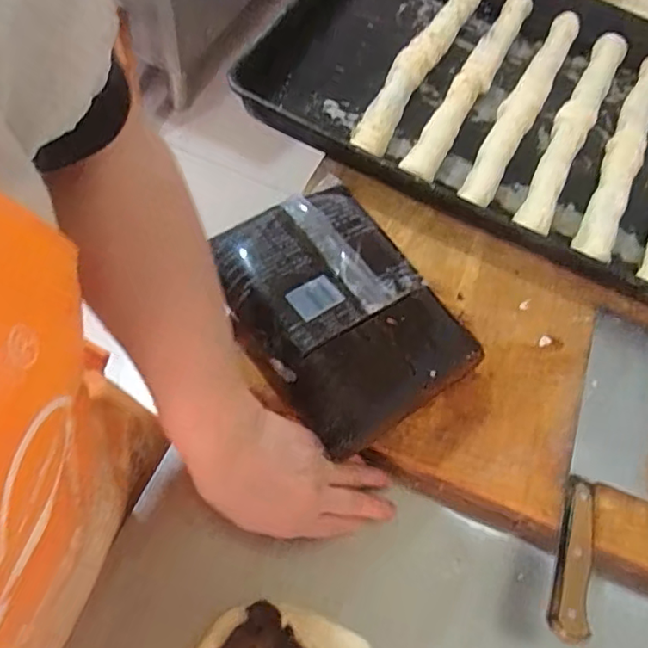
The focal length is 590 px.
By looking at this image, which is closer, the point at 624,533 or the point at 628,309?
the point at 624,533

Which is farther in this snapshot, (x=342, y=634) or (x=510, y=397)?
(x=510, y=397)

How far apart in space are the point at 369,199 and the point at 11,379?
451 millimetres

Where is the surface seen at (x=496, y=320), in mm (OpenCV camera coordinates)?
(164, -4, 558)

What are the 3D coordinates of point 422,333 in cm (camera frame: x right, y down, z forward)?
(7.9, 0.7, 47.1)

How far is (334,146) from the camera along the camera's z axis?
0.605m

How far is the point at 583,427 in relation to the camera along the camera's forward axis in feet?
1.678

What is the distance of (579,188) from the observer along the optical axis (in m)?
0.654

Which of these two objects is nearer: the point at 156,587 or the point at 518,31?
the point at 156,587

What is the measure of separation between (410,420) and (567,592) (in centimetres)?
17.2

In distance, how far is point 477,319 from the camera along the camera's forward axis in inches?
21.95

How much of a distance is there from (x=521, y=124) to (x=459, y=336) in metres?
0.326

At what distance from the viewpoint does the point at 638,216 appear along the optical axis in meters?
0.628

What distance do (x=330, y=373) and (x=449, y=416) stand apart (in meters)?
0.124

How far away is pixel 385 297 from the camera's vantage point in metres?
0.487

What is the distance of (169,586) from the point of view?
0.497 meters

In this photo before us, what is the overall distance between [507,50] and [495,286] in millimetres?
394

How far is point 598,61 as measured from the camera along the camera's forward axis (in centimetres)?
74.8

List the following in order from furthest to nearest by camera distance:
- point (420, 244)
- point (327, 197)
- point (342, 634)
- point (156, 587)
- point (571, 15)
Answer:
1. point (571, 15)
2. point (420, 244)
3. point (327, 197)
4. point (156, 587)
5. point (342, 634)

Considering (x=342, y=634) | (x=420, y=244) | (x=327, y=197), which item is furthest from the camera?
(x=420, y=244)

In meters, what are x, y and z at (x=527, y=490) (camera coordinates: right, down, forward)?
(0.168, 0.136, 0.482)

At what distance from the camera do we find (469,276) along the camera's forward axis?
0.583 meters

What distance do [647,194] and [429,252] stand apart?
26.5 centimetres
